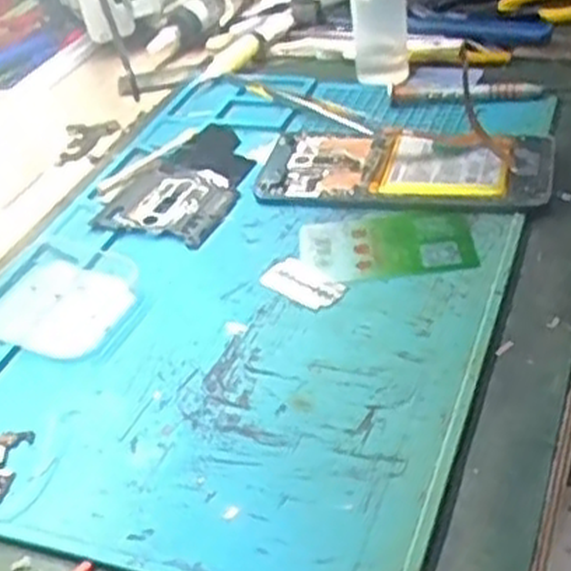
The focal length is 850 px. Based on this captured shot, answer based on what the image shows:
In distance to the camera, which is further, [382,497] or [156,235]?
[156,235]

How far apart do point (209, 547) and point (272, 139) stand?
0.293 metres

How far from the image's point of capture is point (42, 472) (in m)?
0.336

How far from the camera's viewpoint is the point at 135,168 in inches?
20.53

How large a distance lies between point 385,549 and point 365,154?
0.871 feet

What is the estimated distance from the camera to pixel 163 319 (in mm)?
404

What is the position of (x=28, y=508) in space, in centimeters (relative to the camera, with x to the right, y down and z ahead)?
(-9.7, 8.4, 32.2)

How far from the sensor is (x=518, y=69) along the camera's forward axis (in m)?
0.582

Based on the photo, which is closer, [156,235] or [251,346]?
[251,346]

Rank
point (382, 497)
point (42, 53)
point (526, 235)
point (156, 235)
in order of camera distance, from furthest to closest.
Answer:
1. point (42, 53)
2. point (156, 235)
3. point (526, 235)
4. point (382, 497)

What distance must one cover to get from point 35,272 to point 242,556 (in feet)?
0.681

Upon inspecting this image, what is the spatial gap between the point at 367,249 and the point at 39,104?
298 mm

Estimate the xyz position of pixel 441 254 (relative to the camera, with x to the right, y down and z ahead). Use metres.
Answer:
(0.076, -0.015, 0.417)

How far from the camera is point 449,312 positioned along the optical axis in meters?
0.380

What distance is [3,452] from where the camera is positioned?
0.347 m

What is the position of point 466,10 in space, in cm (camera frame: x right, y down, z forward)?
(13.6, -20.5, 64.6)

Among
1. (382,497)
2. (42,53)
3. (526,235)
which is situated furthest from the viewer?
(42,53)

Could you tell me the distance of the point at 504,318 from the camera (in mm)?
380

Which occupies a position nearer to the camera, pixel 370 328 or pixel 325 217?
pixel 370 328

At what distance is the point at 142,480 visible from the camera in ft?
1.073

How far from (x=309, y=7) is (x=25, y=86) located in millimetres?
216

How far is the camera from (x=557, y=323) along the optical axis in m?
0.368

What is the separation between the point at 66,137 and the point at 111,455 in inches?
11.73
